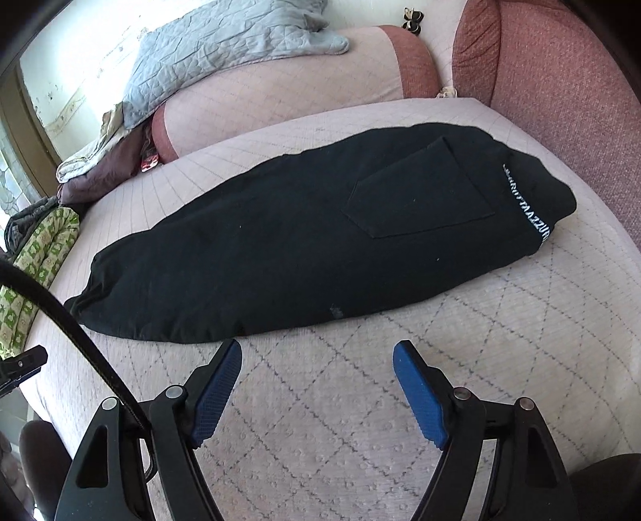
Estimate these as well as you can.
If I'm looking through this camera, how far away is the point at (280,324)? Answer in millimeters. 148 mm.
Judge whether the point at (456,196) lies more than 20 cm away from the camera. Nope.
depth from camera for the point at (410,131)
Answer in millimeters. 176 mm.
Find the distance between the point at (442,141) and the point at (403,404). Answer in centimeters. 18.5 cm.
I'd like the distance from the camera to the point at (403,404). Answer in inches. 4.2 in.
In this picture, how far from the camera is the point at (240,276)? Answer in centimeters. 17.5 cm.
